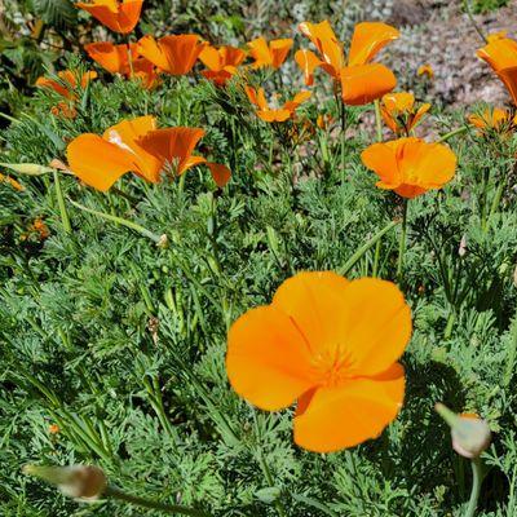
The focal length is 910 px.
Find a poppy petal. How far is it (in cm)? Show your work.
Position in the image: (349, 411)
Edges: (295, 437), (403, 385)
Span in the image = √((403 − 295)² + (437 − 385)²) = 120 px
True span ≈ 4.1 cm
Distance = focal length × true span ÷ span in the image = 910 × 4.1 ÷ 120 = 31.1 cm
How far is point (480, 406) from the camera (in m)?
0.404
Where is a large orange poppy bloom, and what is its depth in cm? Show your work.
Position in the image: (325, 357)
Edges: (226, 356), (398, 357)
Span in the image = √((398 − 226)² + (357 − 356)²) = 172 px
True span ≈ 6.1 cm
Distance = focal length × true span ÷ span in the image = 910 × 6.1 ÷ 172 = 32.3 cm
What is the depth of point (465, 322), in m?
0.488
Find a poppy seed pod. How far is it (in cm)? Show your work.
Position in the image: (73, 480)
Edges: (22, 469), (106, 486)
Span in the image = √((106 − 22)² + (486 − 469)²) = 86 px
True span ≈ 2.6 cm
Distance = focal length × true span ÷ span in the image = 910 × 2.6 ÷ 86 = 27.5 cm
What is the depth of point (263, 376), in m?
0.319
